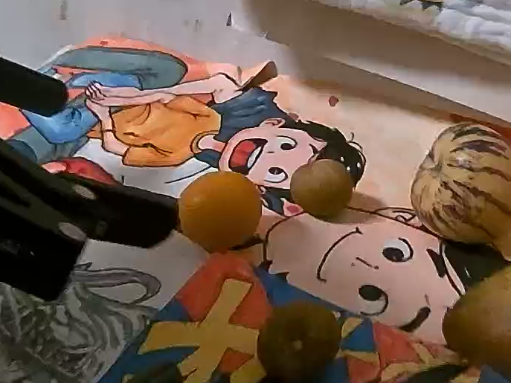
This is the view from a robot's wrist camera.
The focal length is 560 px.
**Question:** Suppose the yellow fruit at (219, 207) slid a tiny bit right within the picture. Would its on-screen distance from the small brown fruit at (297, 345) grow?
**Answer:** no

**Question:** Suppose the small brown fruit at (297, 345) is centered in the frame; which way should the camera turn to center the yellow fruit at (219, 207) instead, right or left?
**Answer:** left

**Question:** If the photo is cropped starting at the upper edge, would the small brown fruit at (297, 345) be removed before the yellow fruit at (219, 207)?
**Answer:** no

